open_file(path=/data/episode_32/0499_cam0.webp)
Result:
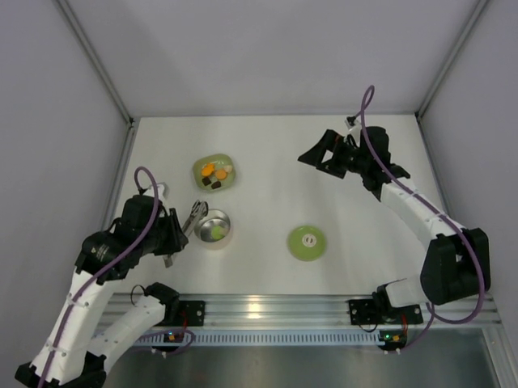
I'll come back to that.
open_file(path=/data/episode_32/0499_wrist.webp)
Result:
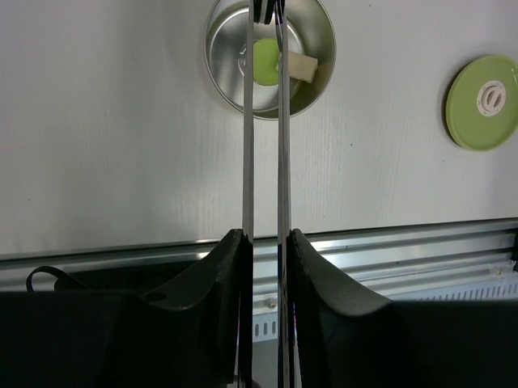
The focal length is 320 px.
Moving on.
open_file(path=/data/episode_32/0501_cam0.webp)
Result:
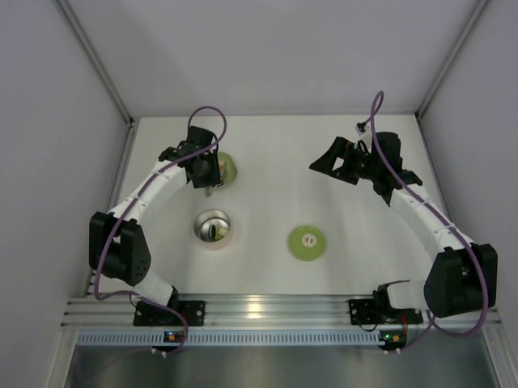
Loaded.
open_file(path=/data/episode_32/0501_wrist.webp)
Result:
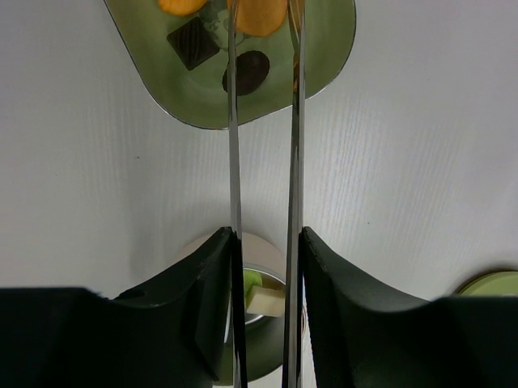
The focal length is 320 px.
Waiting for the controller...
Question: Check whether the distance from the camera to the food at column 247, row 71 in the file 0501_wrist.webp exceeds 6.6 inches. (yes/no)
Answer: Yes

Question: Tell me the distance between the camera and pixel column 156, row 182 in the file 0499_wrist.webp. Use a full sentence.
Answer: Looking through the camera, pixel column 156, row 182 in the file 0499_wrist.webp is about 13.0 inches away.

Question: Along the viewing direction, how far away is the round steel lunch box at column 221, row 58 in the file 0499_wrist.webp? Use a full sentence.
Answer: Seen from the camera, the round steel lunch box at column 221, row 58 in the file 0499_wrist.webp lies at a depth of 12.4 inches.

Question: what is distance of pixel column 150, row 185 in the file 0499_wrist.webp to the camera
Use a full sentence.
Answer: Pixel column 150, row 185 in the file 0499_wrist.webp lies at roughly 13.0 inches from the camera.

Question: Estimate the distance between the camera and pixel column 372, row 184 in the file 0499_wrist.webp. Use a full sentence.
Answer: The depth of pixel column 372, row 184 in the file 0499_wrist.webp is 15.4 inches.

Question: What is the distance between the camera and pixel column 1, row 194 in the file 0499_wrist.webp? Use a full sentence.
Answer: Measured from the camera, pixel column 1, row 194 in the file 0499_wrist.webp is 11.8 inches away.

